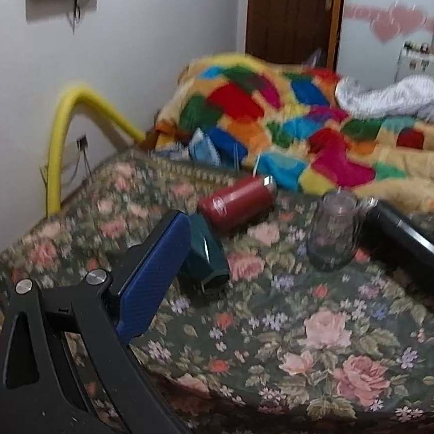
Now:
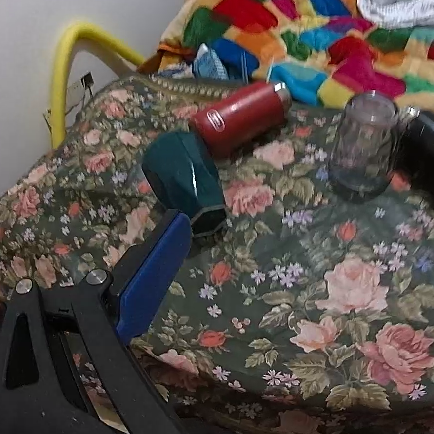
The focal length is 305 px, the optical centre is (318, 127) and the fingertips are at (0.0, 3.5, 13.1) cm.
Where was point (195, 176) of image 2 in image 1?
[208, 249]
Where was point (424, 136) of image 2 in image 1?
[380, 221]
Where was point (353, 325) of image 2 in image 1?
[325, 357]
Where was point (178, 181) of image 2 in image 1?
[195, 252]
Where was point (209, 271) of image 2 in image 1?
[216, 319]
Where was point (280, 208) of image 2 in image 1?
[269, 274]
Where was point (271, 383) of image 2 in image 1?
[265, 398]
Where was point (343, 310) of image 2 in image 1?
[318, 346]
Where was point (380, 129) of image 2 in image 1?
[345, 217]
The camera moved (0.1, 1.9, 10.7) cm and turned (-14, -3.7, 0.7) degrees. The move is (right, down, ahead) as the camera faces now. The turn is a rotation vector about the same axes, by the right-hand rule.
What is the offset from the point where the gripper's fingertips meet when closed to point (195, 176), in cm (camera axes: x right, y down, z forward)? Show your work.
Same point in image 1: (208, 249)
Lens distortion: too large to triangulate
Estimated depth ≈ 25.5 cm
Right of the camera ≈ -11.0 cm
Down from the camera ≈ 4.4 cm
Offset = (right, down, depth) - fingertips = (-11.0, 4.4, 25.5) - (0.0, 3.5, 13.1) = (-11.0, 0.9, 12.4) cm
If I closed now, would that point be between the fingertips? no
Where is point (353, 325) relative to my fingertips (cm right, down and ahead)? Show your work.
Same point in image 1: (325, 357)
Lens distortion: too large to triangulate
Estimated depth ≈ 20.9 cm
Right of the camera ≈ 2.9 cm
Down from the camera ≈ 16.2 cm
Offset = (right, down, depth) - fingertips = (2.9, 16.2, 20.9) - (0.0, 3.5, 13.1) = (2.9, 12.7, 7.8) cm
If I closed now, would that point be between the fingertips? no
